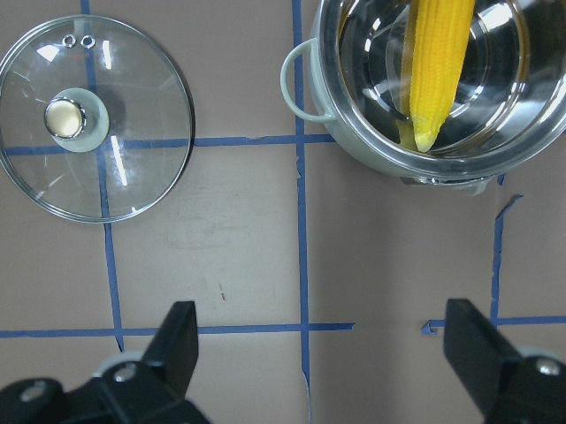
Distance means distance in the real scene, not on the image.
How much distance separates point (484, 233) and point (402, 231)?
0.327ft

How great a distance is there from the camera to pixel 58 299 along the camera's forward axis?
52.4 cm

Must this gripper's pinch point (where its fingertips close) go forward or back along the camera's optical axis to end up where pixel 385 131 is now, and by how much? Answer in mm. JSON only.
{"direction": "forward", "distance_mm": 278}

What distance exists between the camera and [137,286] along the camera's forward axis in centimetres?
52.1

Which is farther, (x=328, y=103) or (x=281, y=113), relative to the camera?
(x=281, y=113)

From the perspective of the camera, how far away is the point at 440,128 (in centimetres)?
44.1

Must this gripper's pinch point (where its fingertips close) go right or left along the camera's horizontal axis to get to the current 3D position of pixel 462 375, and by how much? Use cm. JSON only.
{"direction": "right", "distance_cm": 4.3}

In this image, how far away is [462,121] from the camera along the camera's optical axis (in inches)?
17.10

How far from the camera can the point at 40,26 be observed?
46.7 centimetres

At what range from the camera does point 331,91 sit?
348mm

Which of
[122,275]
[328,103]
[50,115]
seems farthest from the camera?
[122,275]

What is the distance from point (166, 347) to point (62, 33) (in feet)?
1.593

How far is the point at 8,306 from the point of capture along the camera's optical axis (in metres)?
0.526

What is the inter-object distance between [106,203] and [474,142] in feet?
1.377

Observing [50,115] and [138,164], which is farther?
[138,164]

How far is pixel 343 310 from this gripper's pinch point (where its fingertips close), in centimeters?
38.0

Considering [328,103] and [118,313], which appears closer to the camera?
[328,103]

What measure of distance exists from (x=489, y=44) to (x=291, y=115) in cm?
22.1

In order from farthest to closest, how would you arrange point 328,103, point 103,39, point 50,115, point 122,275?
1. point 122,275
2. point 103,39
3. point 50,115
4. point 328,103

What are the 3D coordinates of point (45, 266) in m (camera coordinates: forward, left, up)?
(0.517, 0.306, -0.070)

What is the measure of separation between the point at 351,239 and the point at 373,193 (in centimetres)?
6.3

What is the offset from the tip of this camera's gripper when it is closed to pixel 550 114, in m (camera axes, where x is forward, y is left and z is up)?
(0.200, -0.215, 0.122)

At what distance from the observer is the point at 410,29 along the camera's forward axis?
1.389ft

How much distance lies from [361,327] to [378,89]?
0.292 metres

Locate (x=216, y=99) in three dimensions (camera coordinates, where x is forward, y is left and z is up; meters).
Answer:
(0.482, 0.086, 0.130)

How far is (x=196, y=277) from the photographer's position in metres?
0.518

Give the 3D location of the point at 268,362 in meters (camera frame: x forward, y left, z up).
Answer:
(0.537, 0.028, -0.198)
